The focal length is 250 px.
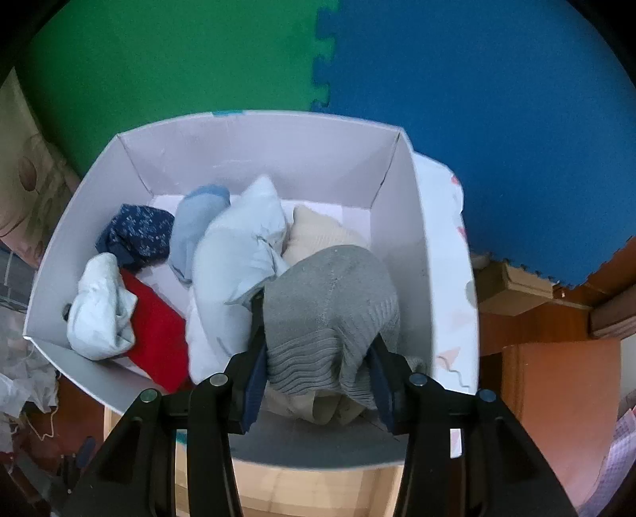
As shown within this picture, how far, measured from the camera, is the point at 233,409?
0.065 meters

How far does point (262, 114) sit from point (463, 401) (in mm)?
239

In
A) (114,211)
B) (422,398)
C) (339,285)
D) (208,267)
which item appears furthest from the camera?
(114,211)

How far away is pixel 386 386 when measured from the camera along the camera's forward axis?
0.074 metres

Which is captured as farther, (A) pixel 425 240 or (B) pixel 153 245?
(B) pixel 153 245

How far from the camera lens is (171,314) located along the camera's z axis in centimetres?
17.5

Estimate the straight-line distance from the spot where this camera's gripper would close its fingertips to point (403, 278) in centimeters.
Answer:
7.2

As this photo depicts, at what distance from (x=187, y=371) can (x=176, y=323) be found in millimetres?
41

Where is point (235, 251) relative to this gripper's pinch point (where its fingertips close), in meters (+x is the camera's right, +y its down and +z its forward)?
(-0.048, -0.047, 0.014)

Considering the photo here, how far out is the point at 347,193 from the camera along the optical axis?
26.4 cm

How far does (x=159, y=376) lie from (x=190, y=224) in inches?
5.14

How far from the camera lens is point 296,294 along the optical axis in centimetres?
9.7

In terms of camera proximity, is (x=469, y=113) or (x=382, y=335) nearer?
(x=382, y=335)

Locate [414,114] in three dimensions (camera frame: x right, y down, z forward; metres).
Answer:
(0.154, -0.235, 0.294)

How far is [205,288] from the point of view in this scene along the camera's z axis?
12.6 centimetres

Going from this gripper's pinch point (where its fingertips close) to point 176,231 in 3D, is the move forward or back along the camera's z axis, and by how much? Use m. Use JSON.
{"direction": "forward", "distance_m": 0.066}

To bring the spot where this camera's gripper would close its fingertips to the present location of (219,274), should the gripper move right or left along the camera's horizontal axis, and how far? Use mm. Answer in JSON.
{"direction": "left", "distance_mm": 53}

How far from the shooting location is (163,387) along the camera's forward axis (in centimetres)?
14.6

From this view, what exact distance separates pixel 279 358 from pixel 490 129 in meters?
0.434

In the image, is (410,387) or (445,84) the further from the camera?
(445,84)

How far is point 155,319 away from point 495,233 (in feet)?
2.208

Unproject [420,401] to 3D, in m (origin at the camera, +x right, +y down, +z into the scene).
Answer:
(0.034, 0.041, 0.063)

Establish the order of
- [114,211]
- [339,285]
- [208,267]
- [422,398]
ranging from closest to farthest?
[422,398]
[339,285]
[208,267]
[114,211]

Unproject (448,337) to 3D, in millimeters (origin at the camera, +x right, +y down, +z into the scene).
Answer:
(136, 68, 212)

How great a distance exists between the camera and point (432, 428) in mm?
51

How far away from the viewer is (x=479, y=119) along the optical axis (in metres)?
0.260

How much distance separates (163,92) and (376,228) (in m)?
0.412
